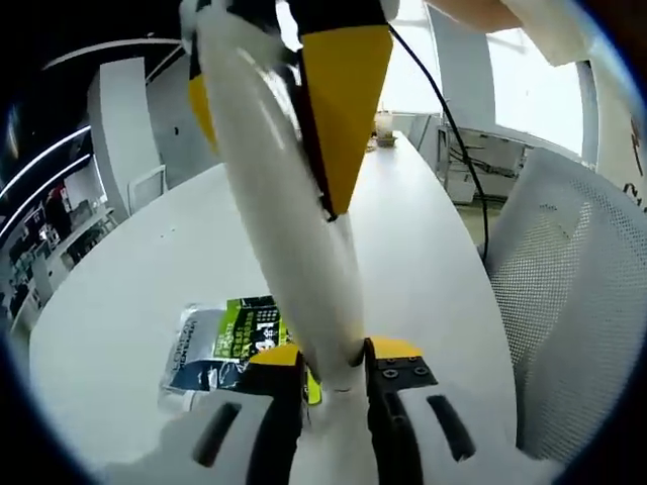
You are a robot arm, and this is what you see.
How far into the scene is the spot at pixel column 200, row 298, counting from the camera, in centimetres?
Around 22.5 centimetres.

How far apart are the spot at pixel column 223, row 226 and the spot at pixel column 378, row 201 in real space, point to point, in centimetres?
I'd say 30.1 centimetres.

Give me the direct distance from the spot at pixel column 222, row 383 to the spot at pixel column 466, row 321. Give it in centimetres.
Straight line: 22.4 centimetres.

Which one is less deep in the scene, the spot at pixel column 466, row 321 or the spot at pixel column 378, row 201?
The spot at pixel column 466, row 321 is in front.

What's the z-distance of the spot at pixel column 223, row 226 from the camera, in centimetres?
The spot at pixel column 223, row 226 sits about 38.0 centimetres away.

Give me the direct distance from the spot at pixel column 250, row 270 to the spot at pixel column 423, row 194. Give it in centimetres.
Close to 35.2 centimetres.

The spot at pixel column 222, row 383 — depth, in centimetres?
13.4 centimetres or so.

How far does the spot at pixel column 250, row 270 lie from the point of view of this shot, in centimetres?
Close to 26.3 centimetres.

